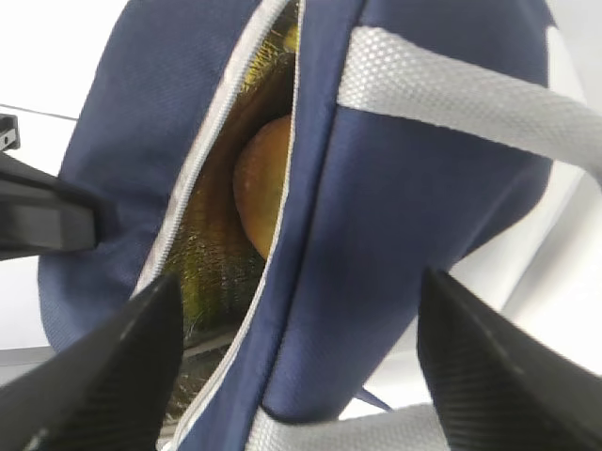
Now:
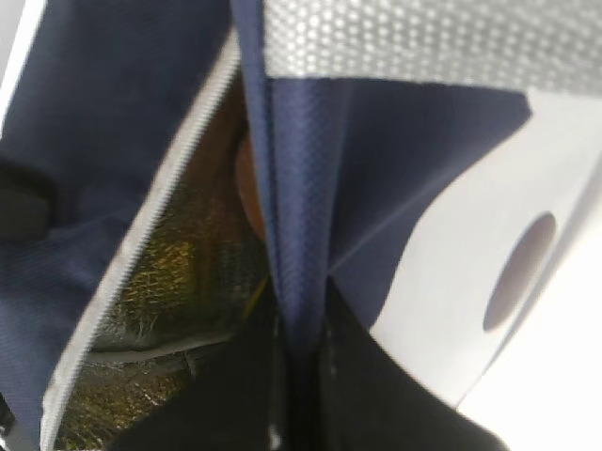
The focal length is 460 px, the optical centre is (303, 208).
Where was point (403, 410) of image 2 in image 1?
on the gripper
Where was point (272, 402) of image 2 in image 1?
on the gripper
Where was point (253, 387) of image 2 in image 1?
on the gripper
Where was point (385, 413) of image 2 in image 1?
on the gripper
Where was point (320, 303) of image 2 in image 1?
on the gripper
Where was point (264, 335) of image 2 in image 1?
on the gripper
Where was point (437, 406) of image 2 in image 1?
on the gripper
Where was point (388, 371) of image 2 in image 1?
on the gripper
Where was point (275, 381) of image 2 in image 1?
on the gripper
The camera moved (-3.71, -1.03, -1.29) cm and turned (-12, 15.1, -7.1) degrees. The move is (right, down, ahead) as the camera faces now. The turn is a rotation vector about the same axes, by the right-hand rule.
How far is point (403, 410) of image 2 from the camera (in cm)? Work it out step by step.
In image 1: it moves with the camera, so can't triangulate
Depth ≈ 6.4 cm
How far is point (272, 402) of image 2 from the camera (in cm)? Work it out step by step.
In image 1: it moves with the camera, so can't triangulate
Depth ≈ 6.7 cm
